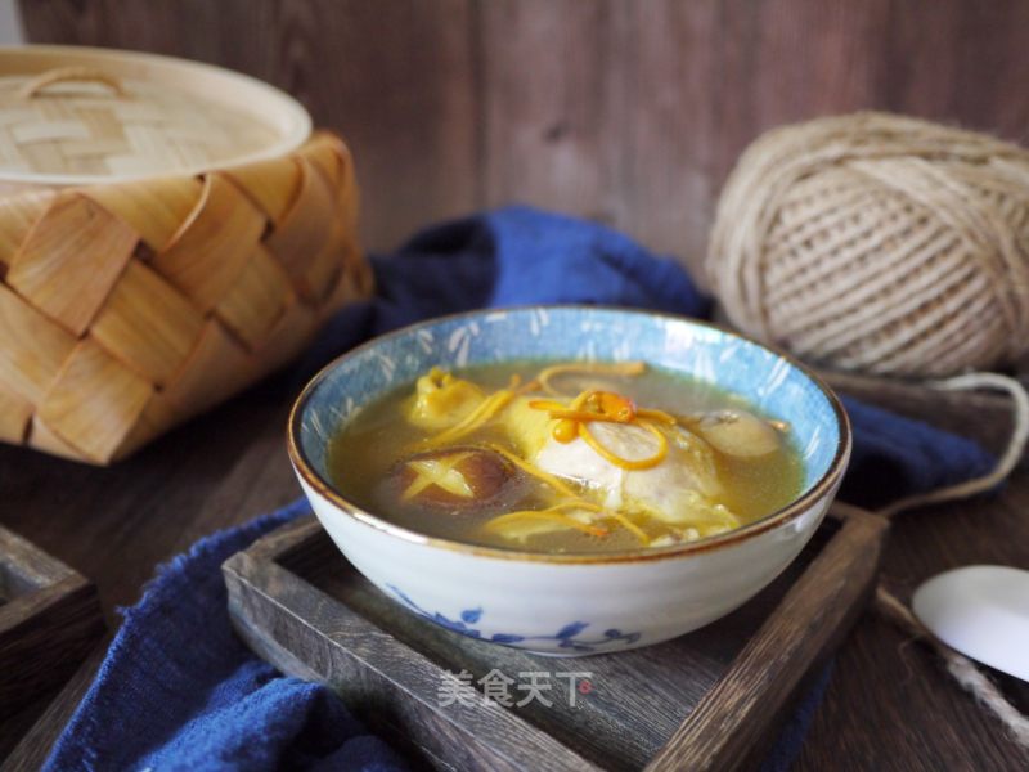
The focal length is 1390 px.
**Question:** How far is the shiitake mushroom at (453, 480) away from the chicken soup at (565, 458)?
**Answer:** 1.4 in

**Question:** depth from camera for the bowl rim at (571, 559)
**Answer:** 13.7 in

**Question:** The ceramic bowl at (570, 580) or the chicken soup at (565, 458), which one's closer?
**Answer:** the ceramic bowl

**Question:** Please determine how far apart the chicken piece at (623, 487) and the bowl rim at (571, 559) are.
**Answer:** 2.6 in

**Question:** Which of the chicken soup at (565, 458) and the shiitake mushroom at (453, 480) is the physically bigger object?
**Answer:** the chicken soup

